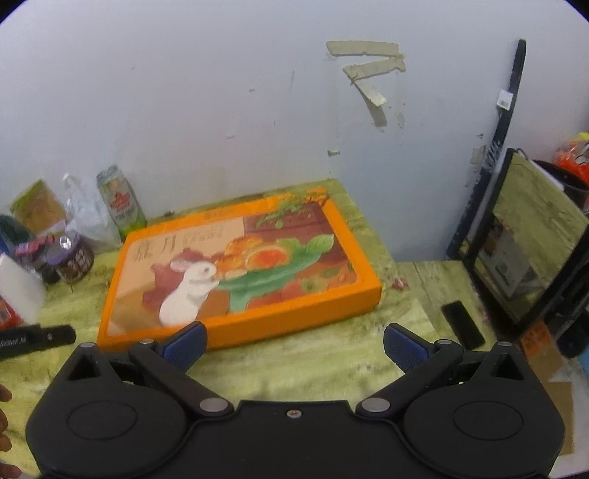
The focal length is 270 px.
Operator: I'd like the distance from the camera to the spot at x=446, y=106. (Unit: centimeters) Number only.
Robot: 54.9
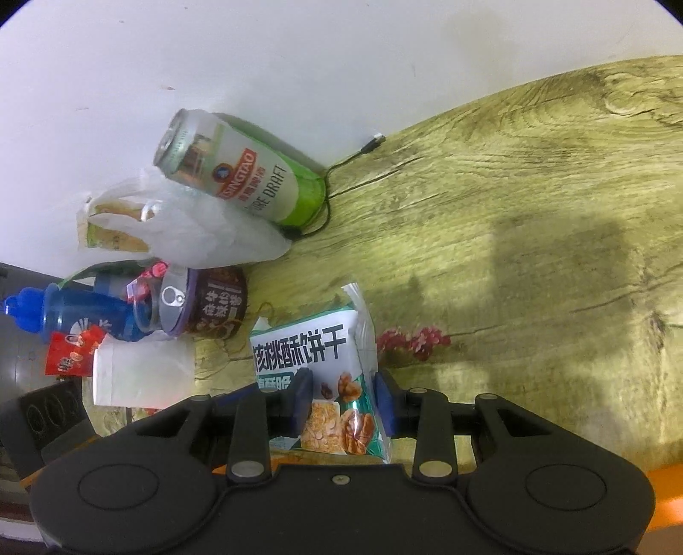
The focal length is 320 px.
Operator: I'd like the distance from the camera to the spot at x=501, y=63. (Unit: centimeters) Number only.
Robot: 17.5
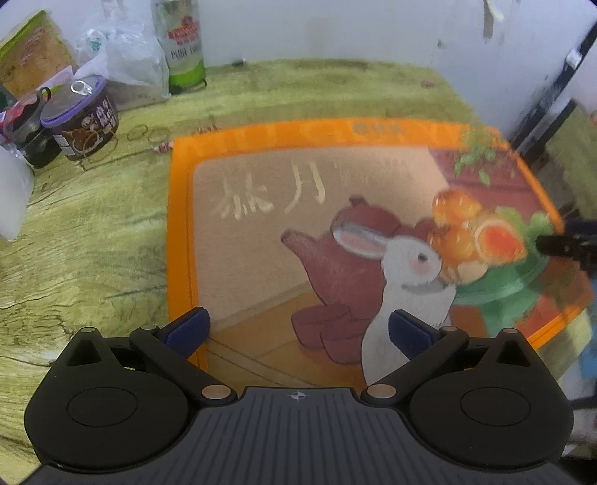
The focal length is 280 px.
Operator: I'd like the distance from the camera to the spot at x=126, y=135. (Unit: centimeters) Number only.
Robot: 30.5
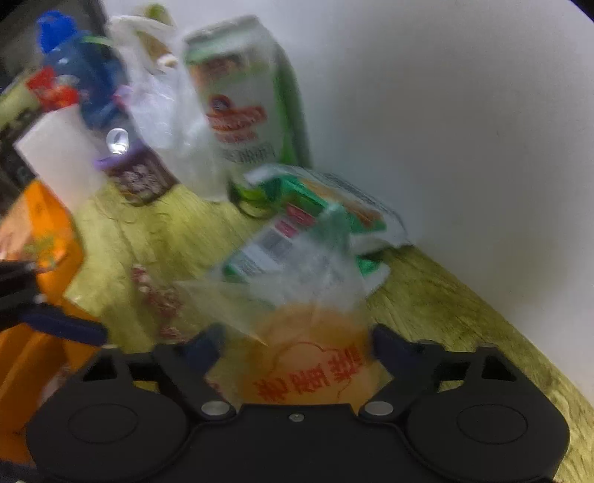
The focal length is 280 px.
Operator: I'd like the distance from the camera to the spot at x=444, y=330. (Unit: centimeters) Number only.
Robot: 18.5
